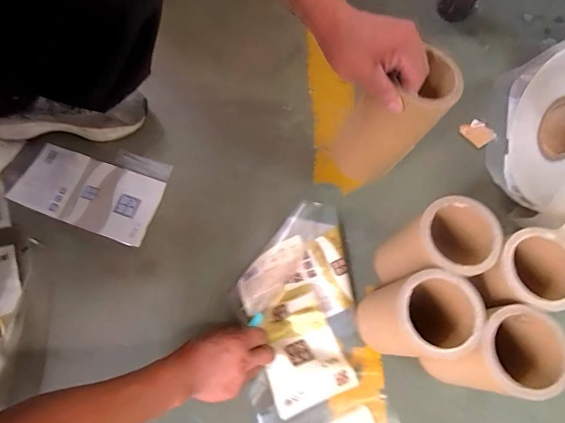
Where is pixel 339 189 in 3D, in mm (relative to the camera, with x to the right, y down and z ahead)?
(96, -38, 655)

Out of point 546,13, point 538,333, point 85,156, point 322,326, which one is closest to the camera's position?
point 538,333

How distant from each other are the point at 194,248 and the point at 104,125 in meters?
0.251

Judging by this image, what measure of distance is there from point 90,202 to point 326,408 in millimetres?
484

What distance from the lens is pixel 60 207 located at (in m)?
0.615

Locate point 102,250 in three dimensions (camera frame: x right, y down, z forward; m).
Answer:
(-0.289, 0.062, 0.607)

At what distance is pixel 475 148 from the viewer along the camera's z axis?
692 millimetres

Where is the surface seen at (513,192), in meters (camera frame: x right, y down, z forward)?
(0.386, -0.032, 0.658)

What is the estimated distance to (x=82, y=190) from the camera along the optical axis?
2.067 ft

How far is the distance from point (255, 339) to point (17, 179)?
0.484 m

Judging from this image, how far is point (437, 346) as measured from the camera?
40.7cm

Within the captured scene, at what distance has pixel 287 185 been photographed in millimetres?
661

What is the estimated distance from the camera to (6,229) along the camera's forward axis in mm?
588

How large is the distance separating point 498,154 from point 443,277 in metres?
0.388

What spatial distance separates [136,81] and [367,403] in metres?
0.529

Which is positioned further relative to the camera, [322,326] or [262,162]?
[262,162]

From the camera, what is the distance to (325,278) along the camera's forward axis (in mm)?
599

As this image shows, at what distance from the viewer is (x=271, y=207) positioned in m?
0.651

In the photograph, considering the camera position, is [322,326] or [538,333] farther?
[322,326]

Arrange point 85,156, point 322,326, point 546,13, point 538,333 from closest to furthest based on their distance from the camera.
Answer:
point 538,333 < point 322,326 < point 85,156 < point 546,13

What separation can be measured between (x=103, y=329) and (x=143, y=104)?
0.369 metres

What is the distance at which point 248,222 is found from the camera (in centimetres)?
64.5

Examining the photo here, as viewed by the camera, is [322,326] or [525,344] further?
[322,326]
